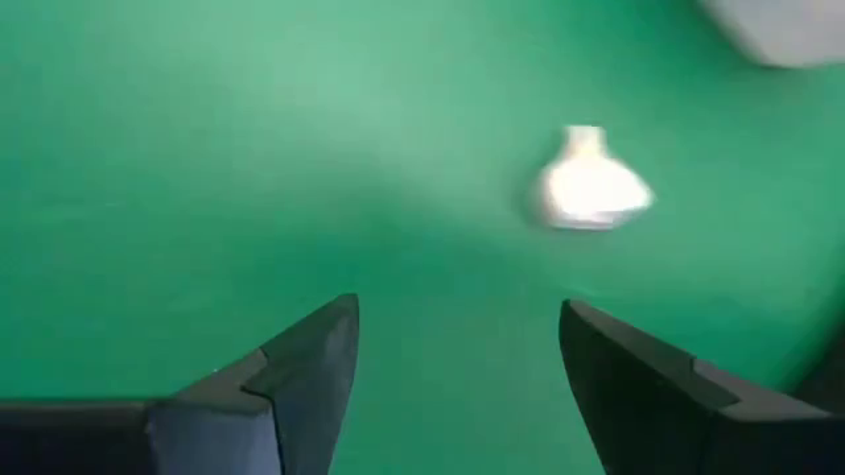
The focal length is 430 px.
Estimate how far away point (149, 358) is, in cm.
16.8
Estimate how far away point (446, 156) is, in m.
0.17
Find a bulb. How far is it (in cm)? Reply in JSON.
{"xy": [590, 189], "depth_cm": 15.7}
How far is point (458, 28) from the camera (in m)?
0.17
